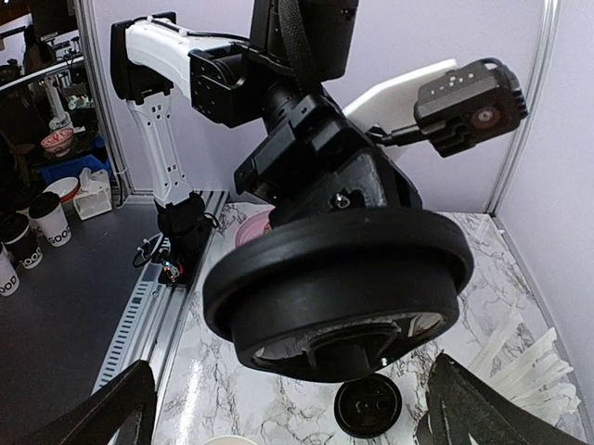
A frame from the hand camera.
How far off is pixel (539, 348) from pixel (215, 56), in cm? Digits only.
41.8
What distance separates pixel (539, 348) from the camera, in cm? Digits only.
23.7
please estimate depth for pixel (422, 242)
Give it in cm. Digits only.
6.8
